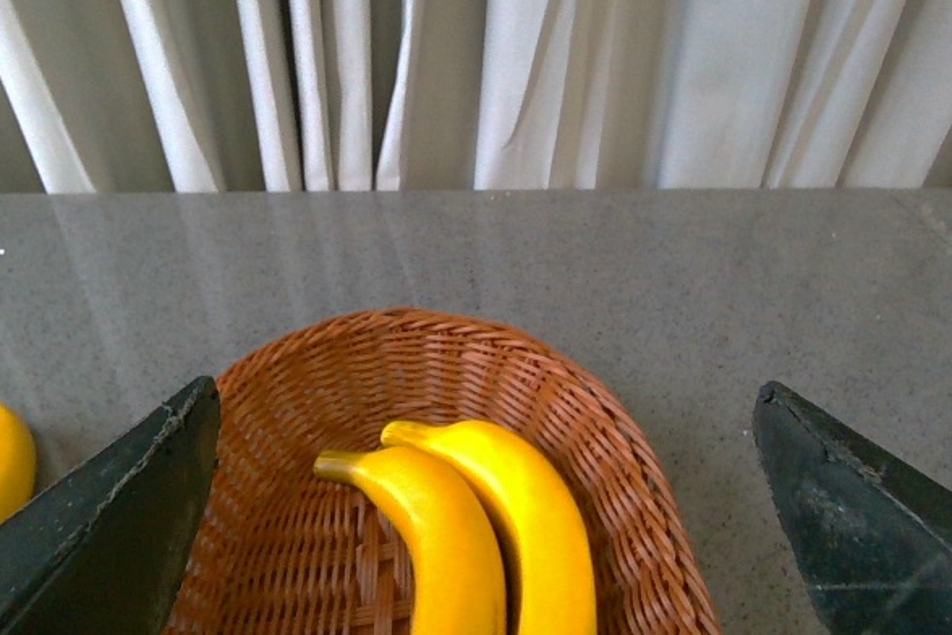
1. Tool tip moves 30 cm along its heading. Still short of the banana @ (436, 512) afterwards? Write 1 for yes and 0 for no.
0
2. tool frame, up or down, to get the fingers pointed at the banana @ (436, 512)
down
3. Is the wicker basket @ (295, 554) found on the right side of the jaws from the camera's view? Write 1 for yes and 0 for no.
0
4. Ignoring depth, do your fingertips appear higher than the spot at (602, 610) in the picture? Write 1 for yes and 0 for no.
1
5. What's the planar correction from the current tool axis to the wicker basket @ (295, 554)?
left: 7.5 cm; down: 20.8 cm
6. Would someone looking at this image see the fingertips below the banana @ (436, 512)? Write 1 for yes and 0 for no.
0
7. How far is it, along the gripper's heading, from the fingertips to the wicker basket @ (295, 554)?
11.7 cm
